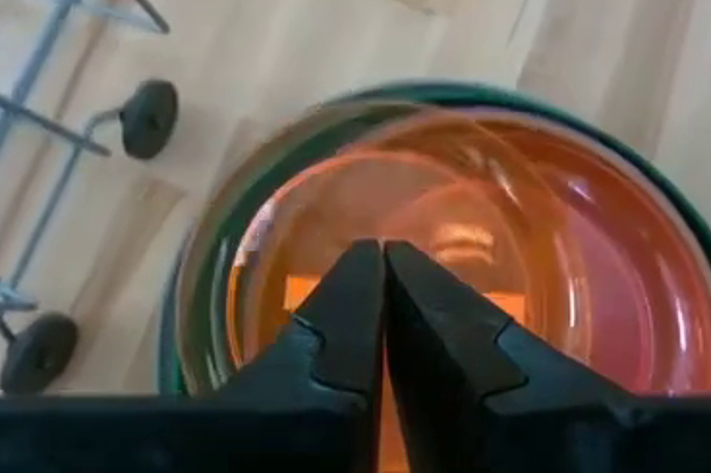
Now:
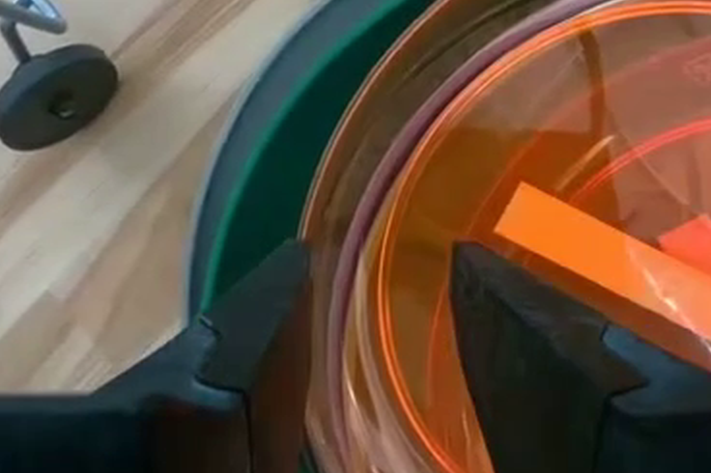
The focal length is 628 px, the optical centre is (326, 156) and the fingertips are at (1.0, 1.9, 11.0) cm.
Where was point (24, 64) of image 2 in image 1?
[12, 343]
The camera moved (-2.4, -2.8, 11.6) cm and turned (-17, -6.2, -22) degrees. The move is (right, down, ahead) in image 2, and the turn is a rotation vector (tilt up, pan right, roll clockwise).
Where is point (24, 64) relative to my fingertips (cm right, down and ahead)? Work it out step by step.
In image 1: (12, 343)
Lens distortion: small
With the camera's turn undone = (12, 343) rotated by (17, 6.2, 22) degrees = (87, 42)
Disparity in x = 87 − 24 = 63 px
Pixels from centre = 87 − 326 = -239 px
Depth = (focal length × move right − pixels from centre × move ahead) ÷ disparity = (628 × (-2.4) − (-239) × 11.6) ÷ 63 = (-1507.2 − (-2772.4)) ÷ 63 = 1265.2 ÷ 63 = 20.1 cm
Right of the camera = (x − centre x) × depth ÷ focal length = (24 − 326) × 20.1 ÷ 628 = -9.7 cm
Down from the camera = (y − centre y) × depth ÷ focal length = (64 − 156) × 20.1 ÷ 628 = -2.9 cm
From the fingertips = (right, down, depth) − fingertips = (-9.7, -2.9, 20.1) − (1.0, 1.9, 11.0) = (-10.7, -4.8, 9.1) cm
Would the fingertips close on that exact spot? no
